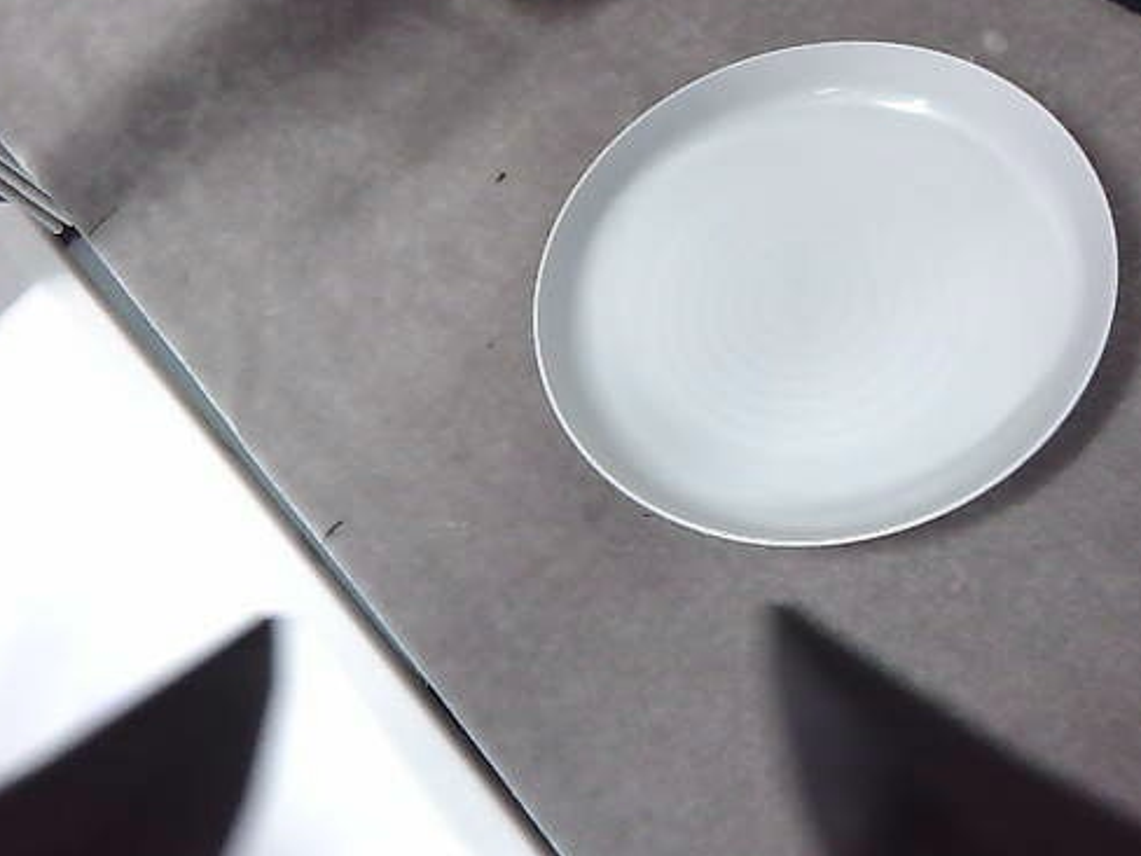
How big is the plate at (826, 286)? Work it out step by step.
Physical size ≈ 18.5 cm
Edge pixels: (536, 293), (1114, 293)
Size in pixels = 1114 − 536 = 578 px
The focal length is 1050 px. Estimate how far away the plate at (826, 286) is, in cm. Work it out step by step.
Distance = focal length × physical size ÷ size in pixels = 1050 × 18.5 ÷ 578 = 33.6 cm
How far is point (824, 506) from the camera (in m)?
0.330
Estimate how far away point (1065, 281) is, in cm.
32.8
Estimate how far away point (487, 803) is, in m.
0.339
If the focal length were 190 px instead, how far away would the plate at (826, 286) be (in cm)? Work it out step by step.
Distance = focal length × physical size ÷ size in pixels = 190 × 18.5 ÷ 578 = 6.1 cm
